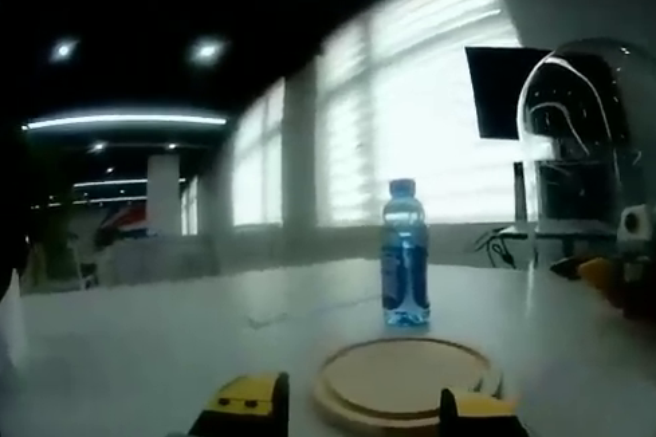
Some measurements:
> Grasp planning: width of the blue bottle at column 404, row 260?
1) 0.13 meters 2) 0.07 meters 3) 0.03 meters
2
> How far are the blue bottle at column 404, row 260 and the round wooden board at column 401, row 378 from each other?
1) 0.20 meters 2) 0.36 meters 3) 0.65 meters
1
> Can you tell how far the round wooden board at column 401, row 378 is from the camera?
1) 0.24 meters 2) 0.14 meters
1
> the depth at the table at column 134, row 350?
1) 0.29 meters 2) 0.59 meters 3) 1.16 meters
1
> Tell me the actual length of the blue bottle at column 404, row 260.
1) 0.14 meters 2) 0.22 meters 3) 0.09 meters 4) 0.05 meters
2
